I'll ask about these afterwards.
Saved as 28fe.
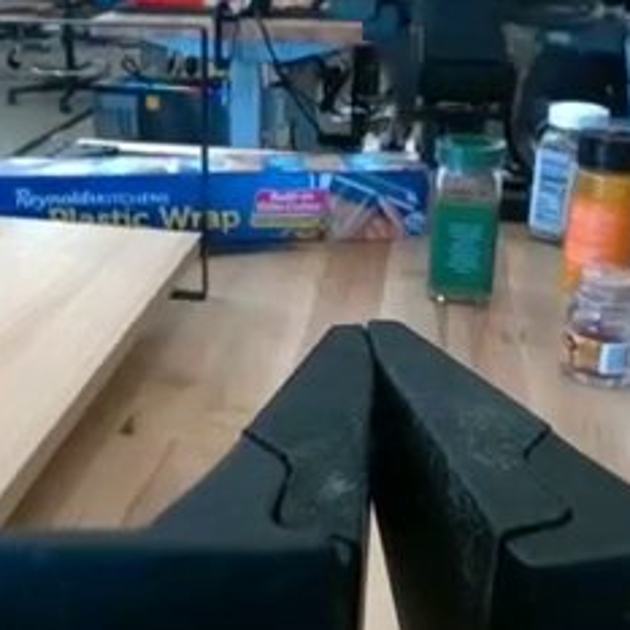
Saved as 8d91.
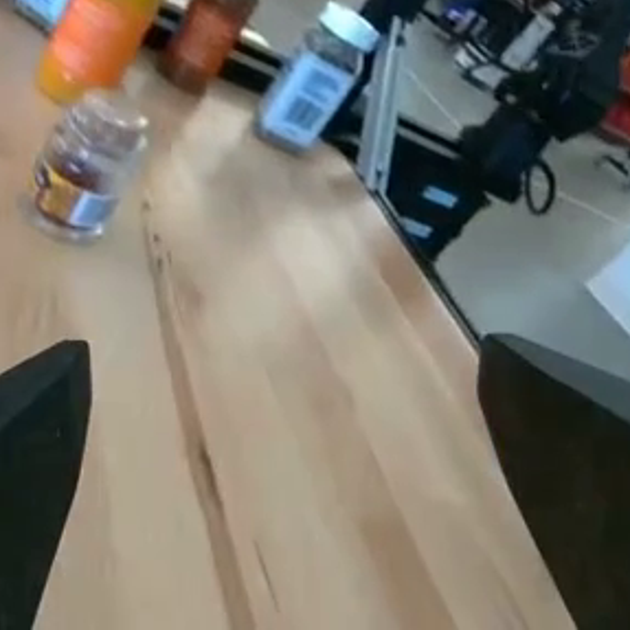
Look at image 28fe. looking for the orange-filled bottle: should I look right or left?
right

